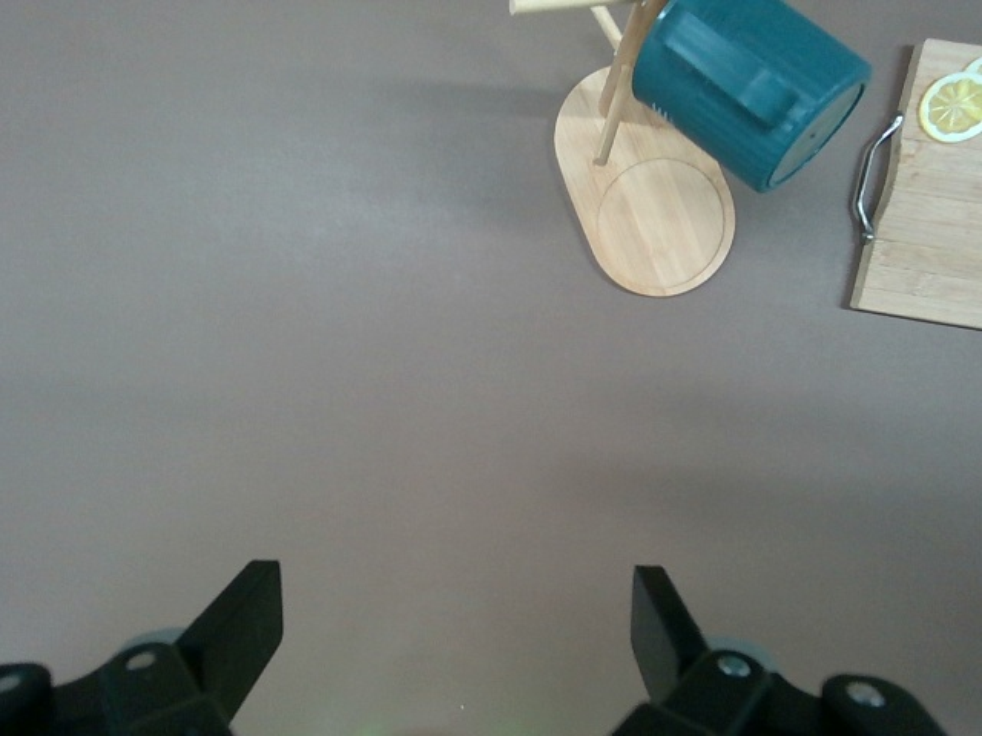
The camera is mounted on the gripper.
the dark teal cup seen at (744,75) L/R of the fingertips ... Right
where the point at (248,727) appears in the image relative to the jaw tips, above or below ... Below
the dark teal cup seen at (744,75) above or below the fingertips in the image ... Above
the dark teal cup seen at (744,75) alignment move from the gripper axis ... Right by 13 centimetres; up by 20 centimetres
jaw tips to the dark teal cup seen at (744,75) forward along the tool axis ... 14 centimetres
